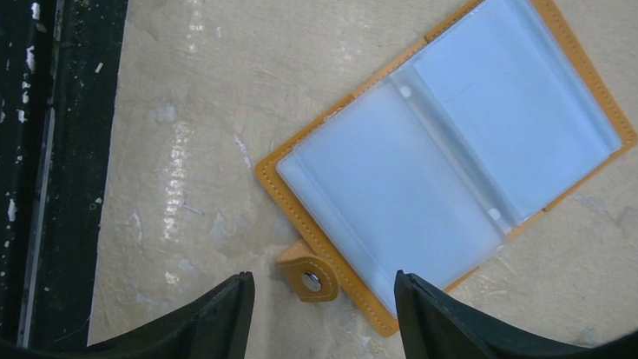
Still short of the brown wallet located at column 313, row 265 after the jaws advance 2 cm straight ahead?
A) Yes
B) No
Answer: B) No
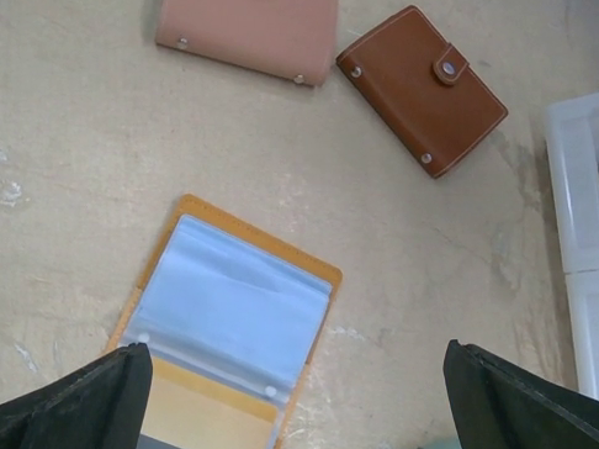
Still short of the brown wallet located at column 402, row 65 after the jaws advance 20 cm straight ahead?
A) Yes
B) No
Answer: A) Yes
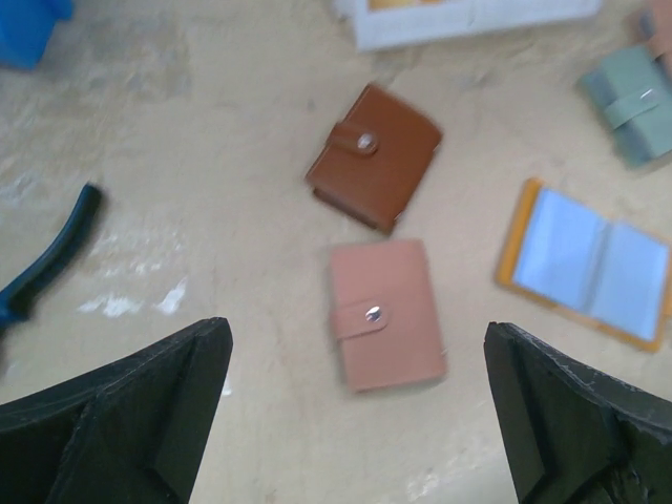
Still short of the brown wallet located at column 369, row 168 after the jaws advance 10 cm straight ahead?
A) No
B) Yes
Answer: B) Yes
